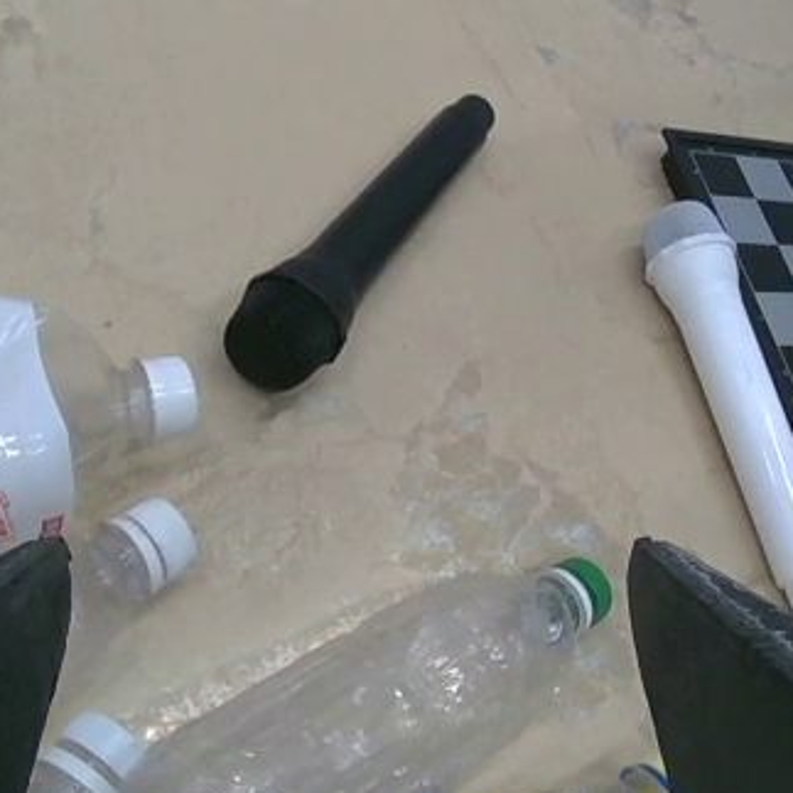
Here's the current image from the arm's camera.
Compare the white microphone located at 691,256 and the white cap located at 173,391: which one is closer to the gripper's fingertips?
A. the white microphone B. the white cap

B.

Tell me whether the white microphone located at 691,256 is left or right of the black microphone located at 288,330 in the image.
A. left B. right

B.

